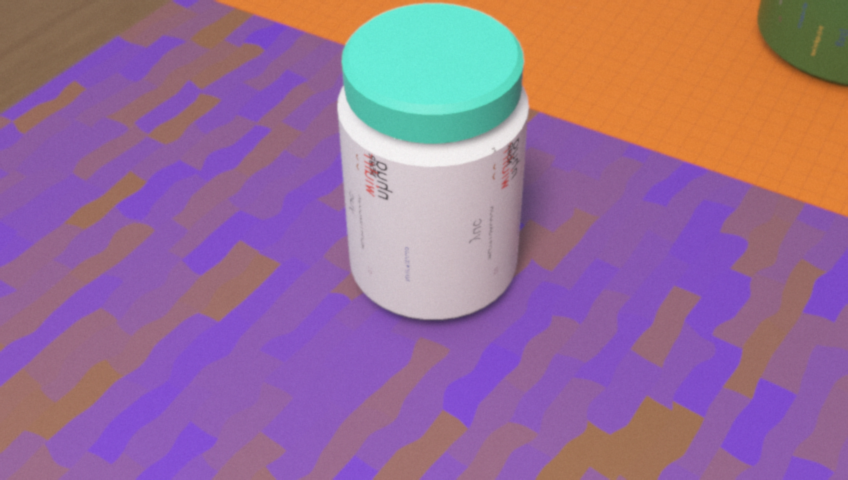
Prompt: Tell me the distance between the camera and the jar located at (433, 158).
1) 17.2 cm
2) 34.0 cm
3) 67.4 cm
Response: 2)

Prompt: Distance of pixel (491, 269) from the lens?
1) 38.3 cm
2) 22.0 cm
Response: 1)

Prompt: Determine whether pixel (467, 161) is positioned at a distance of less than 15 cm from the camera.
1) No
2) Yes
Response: 1)

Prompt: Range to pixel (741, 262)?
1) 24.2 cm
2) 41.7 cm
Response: 2)

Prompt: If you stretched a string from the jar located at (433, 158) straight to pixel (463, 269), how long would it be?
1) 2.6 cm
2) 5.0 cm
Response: 2)

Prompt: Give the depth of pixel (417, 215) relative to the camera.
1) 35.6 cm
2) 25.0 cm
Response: 1)

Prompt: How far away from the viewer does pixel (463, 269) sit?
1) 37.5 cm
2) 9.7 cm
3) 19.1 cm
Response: 1)

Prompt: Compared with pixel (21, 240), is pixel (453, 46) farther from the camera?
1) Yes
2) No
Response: 2)

